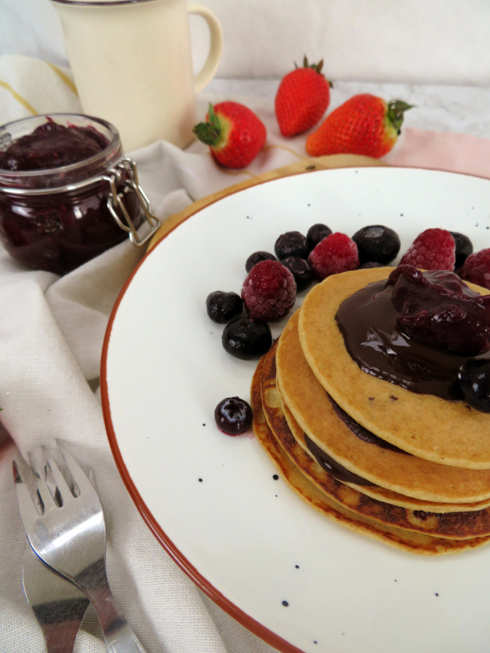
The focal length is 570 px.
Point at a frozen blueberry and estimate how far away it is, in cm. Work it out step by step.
Location: (247, 337)
Edge pixels: (221, 338), (272, 337)
Span in pixels = sqrt((272 - 221)^2 + (338 - 337)^2) = 51 px
Physical span: about 1.5 cm
Distance from the camera = focal length * physical span / span in pixels = 570 * 1.5 / 51 = 16.8 cm
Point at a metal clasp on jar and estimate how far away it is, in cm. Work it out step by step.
Location: (119, 199)
Edge pixels: (117, 161), (143, 244)
Span in pixels = sqrt((143 - 117)^2 + (244 - 161)^2) = 87 px
Physical span: about 3.2 cm
Distance from the camera = focal length * physical span / span in pixels = 570 * 3.2 / 87 = 21.0 cm
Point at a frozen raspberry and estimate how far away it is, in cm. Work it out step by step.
Location: (268, 291)
Edge pixels: (263, 319), (274, 261)
Span in pixels = sqrt((274 - 263)^2 + (319 - 261)^2) = 59 px
Physical span: about 1.9 cm
Distance from the camera = focal length * physical span / span in pixels = 570 * 1.9 / 59 = 18.4 cm
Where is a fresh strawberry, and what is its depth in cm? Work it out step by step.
Location: (358, 129)
Edge pixels: (306, 145), (411, 108)
Span in pixels = sqrt((411 - 306)^2 + (145 - 108)^2) = 111 px
Physical span: about 5.1 cm
Distance from the camera = focal length * physical span / span in pixels = 570 * 5.1 / 111 = 26.2 cm
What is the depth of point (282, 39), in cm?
34.2
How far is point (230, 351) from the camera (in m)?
0.17
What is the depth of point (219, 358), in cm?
17.5
